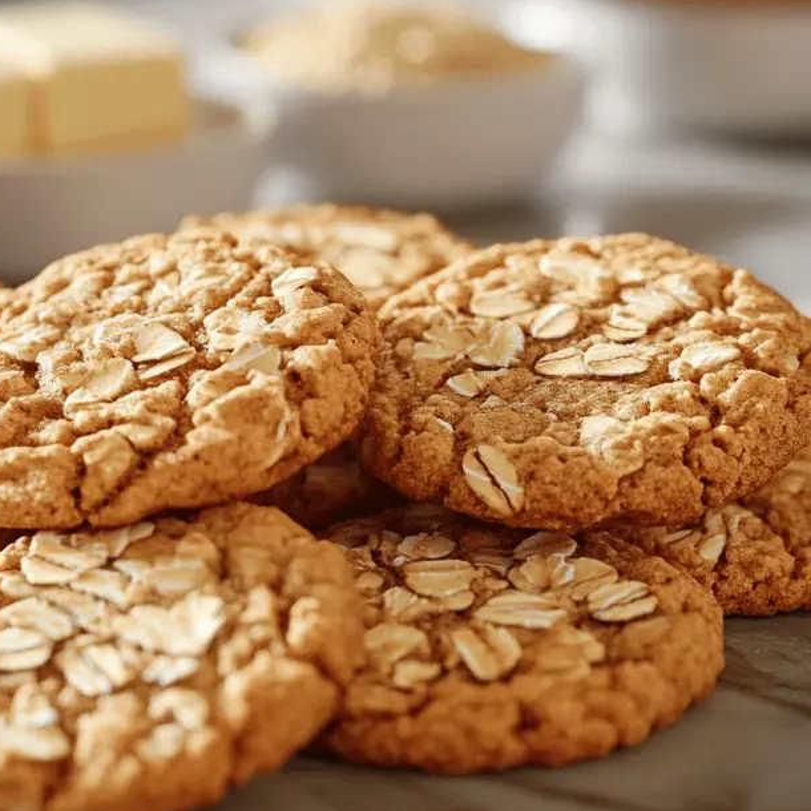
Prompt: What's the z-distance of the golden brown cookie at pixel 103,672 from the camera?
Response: Depth: 19.1 in.

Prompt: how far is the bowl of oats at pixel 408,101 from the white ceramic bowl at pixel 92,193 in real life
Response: Roughly 3.3 in.

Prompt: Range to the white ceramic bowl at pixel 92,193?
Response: It's roughly 26.6 in from the lens.

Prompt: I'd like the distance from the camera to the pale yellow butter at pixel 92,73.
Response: Looks like 27.0 in.

